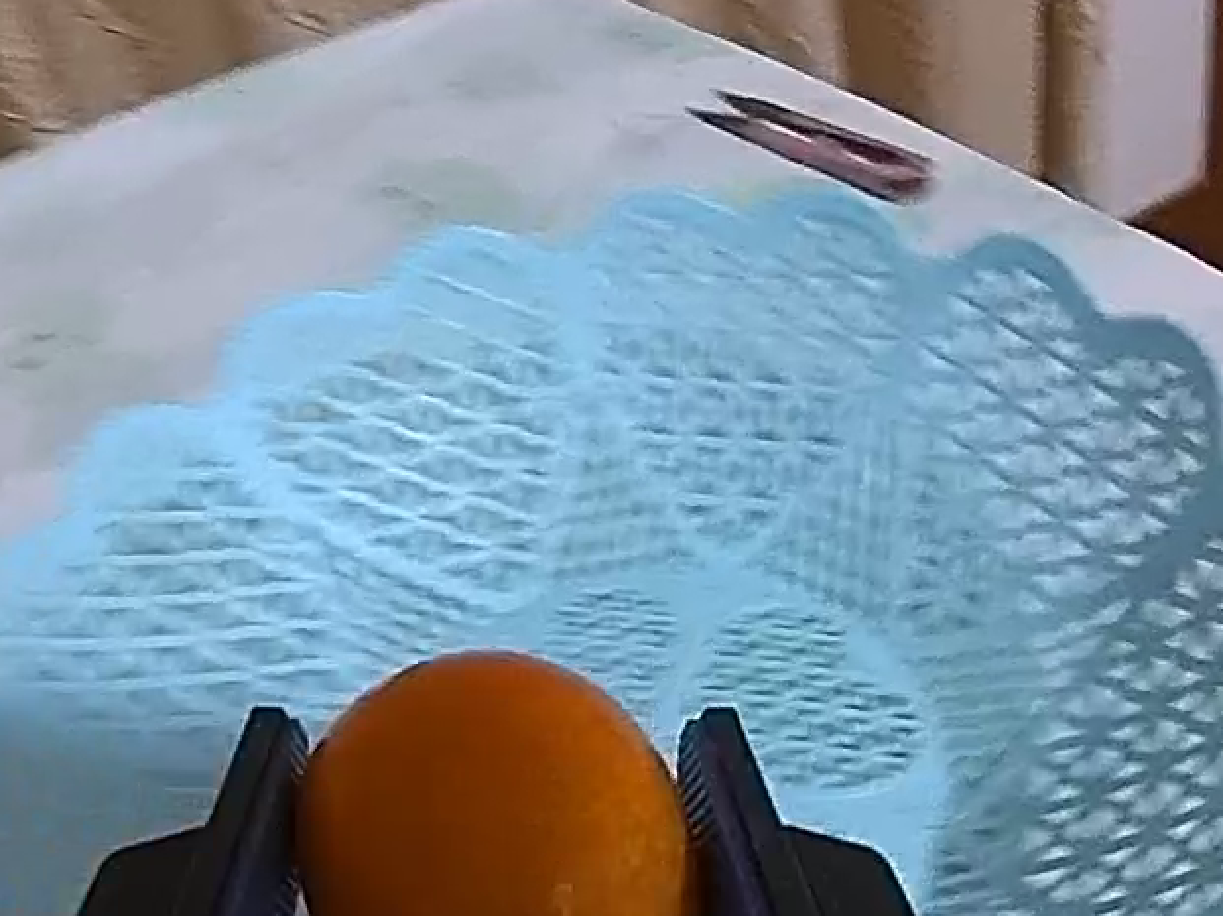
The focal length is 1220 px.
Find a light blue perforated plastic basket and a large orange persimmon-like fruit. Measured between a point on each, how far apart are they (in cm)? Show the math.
Light blue perforated plastic basket: at (796, 471), depth ~ 23.8 cm
Large orange persimmon-like fruit: at (491, 826), depth ~ 9.9 cm
Gap in the image plane ~ 6.7 cm
Depth gap = 23.8 - 9.9 = 13.9 cm
Total distance = sqrt(gap in the image plane**2 + depth gap**2) = sqrt(6.7**2 + 13.9**2) = 15.4 cm
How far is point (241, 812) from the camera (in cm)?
9.8
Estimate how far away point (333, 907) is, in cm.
10.3
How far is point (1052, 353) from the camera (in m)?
0.201
